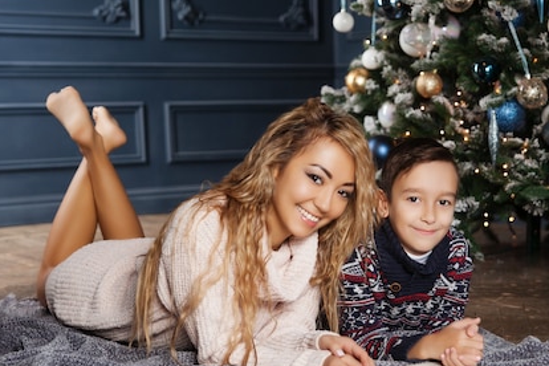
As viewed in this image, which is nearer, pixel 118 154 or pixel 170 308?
pixel 170 308

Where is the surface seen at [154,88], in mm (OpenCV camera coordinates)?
(-800, -633, 5997)

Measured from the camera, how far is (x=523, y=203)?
3.57 metres

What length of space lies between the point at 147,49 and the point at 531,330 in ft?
12.5

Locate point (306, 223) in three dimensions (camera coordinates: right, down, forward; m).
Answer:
(0.08, 0.10, 2.14)

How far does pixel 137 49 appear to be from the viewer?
5.90m

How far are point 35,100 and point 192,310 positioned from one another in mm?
3825

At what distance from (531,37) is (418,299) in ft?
5.26

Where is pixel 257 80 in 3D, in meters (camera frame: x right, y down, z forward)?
(-0.12, -0.73, 6.37)

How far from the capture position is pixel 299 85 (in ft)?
21.4

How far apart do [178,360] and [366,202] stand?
63 centimetres

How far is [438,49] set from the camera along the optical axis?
3.85 meters

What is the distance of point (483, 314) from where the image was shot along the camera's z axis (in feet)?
9.88

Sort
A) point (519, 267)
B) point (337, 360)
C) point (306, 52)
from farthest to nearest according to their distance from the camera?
point (306, 52) → point (519, 267) → point (337, 360)

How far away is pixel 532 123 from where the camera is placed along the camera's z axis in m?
3.71

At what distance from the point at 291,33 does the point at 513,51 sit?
3076mm

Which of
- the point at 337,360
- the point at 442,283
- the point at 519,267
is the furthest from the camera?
the point at 519,267

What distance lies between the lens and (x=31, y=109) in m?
5.55

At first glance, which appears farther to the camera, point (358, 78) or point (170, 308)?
point (358, 78)

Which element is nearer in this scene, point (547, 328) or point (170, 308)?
point (170, 308)

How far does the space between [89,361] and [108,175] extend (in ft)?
2.78

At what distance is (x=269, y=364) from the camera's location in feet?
6.88

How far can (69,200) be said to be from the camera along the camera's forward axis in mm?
3033
